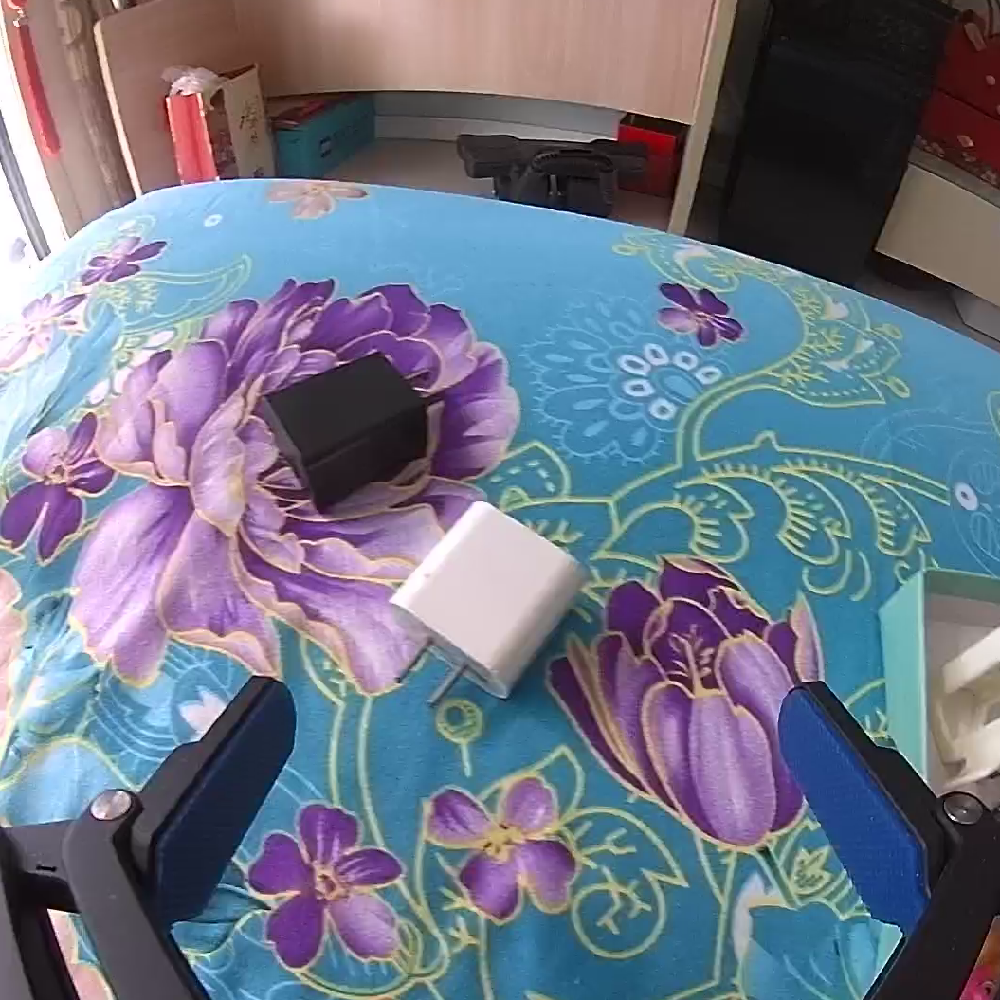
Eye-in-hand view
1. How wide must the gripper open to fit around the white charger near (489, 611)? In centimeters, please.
Looks like 4.2 cm.
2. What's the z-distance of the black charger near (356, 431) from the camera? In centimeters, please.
Looks like 18.9 cm.
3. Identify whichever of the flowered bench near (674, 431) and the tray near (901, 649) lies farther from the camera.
The flowered bench is the farther one.
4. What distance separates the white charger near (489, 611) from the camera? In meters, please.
Estimated at 0.155 m.
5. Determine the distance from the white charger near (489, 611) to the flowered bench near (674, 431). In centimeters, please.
About 11.1 cm.
